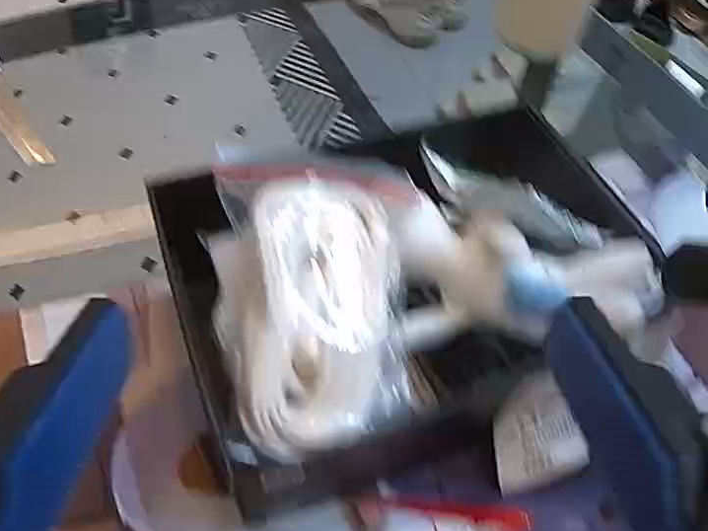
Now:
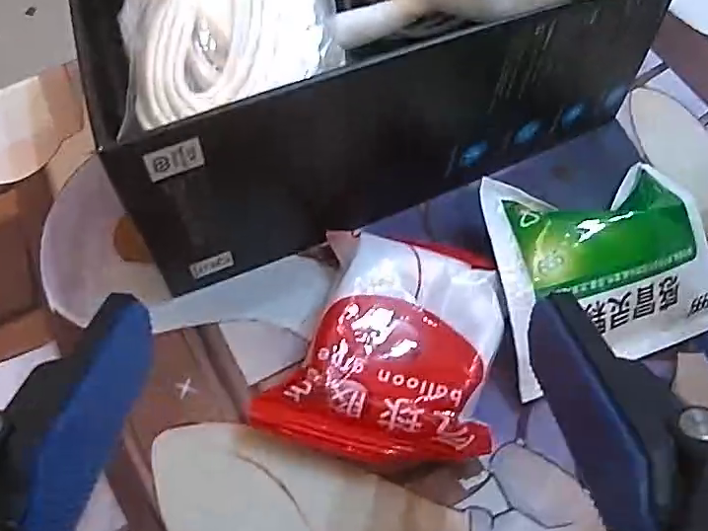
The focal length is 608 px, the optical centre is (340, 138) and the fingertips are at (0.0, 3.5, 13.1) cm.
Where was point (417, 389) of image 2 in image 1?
out of view
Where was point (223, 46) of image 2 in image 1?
[311, 368]
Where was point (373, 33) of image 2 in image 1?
[428, 342]
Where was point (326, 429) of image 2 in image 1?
out of view
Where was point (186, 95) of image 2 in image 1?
[284, 413]
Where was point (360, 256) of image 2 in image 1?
[390, 523]
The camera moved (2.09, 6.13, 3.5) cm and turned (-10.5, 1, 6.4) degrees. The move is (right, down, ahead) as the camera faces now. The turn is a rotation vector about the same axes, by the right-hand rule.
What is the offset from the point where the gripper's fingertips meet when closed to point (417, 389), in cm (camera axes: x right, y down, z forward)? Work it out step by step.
Same point in image 1: out of view, so can't triangulate
Depth ≈ 13.8 cm
Right of the camera ≈ 1.9 cm
Down from the camera ≈ 6.1 cm
Offset = (right, down, depth) - fingertips = (1.9, 6.1, 13.8) - (0.0, 3.5, 13.1) = (1.9, 2.6, 0.7) cm
Between the fingers? no
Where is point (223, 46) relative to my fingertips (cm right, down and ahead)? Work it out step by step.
Same point in image 1: (311, 368)
Lens distortion: too large to triangulate
Depth ≈ 14.8 cm
Right of the camera = (x - centre x) * depth / focal length = (223 - 340) * 14.8 / 608 = -2.8 cm
Down from the camera = (y - centre y) * depth / focal length = (46 - 138) * 14.8 / 608 = -2.2 cm
Offset = (right, down, depth) - fingertips = (-2.8, -2.2, 14.8) - (0.0, 3.5, 13.1) = (-2.8, -5.7, 1.7) cm
Between the fingers? no
